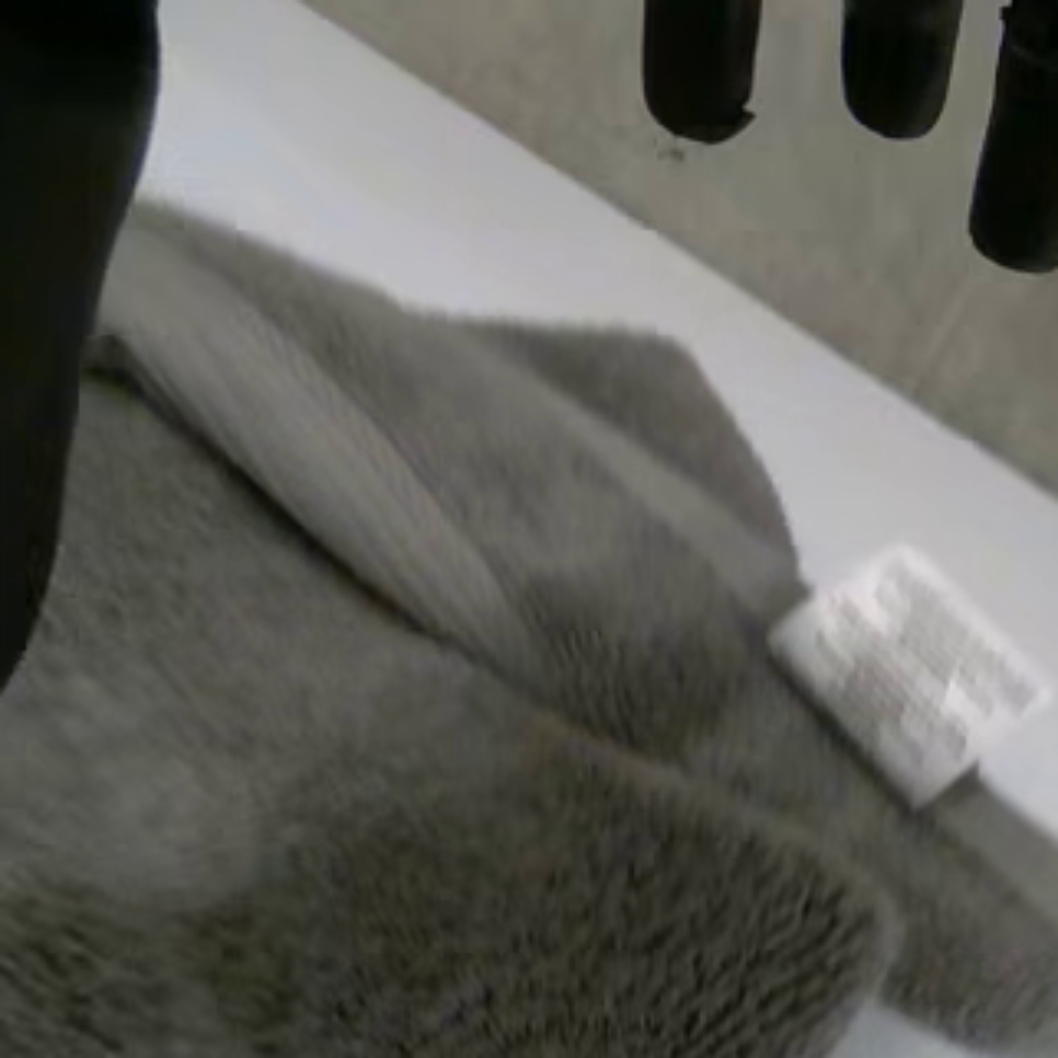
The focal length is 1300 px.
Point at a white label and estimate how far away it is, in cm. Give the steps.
Position in the image: (901, 662)
Edge pixels: (834, 585), (986, 749)
Span in pixels = sqrt((986 - 834)**2 + (749 - 585)**2) = 224 px
Real span ~ 4.4 cm
Distance = focal length * real span / span in pixels = 1300 * 4.4 / 224 = 25.5 cm
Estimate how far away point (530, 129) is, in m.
0.695
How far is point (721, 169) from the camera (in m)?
0.634
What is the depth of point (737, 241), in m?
0.636
